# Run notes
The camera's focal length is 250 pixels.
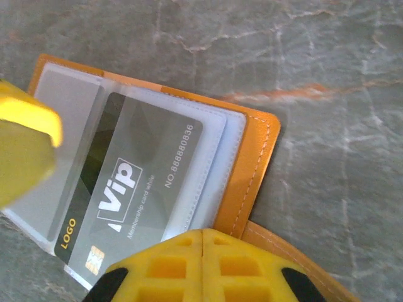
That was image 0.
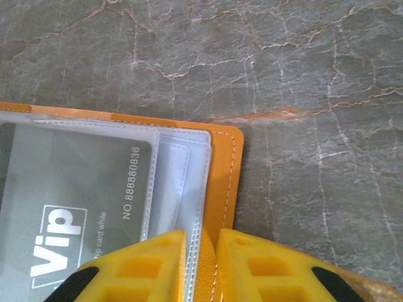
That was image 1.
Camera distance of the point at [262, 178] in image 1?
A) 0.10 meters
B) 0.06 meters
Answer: A) 0.10 meters
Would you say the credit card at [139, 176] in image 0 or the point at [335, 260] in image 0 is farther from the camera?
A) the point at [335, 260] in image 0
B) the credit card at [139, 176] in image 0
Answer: B) the credit card at [139, 176] in image 0
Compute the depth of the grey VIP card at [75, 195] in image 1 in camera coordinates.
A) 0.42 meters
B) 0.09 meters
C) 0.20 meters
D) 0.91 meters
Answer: B) 0.09 meters
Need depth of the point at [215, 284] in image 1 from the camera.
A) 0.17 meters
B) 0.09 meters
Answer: B) 0.09 meters
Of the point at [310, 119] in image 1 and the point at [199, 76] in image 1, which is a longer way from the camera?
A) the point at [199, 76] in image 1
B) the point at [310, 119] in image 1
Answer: A) the point at [199, 76] in image 1
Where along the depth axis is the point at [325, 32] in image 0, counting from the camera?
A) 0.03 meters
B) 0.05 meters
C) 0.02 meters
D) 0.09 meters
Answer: D) 0.09 meters
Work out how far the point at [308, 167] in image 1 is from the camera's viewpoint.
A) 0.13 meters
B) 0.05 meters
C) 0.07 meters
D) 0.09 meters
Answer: D) 0.09 meters
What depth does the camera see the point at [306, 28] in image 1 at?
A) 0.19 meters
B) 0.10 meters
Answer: B) 0.10 meters
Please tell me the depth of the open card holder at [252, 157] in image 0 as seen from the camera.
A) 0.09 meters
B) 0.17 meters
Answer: A) 0.09 meters
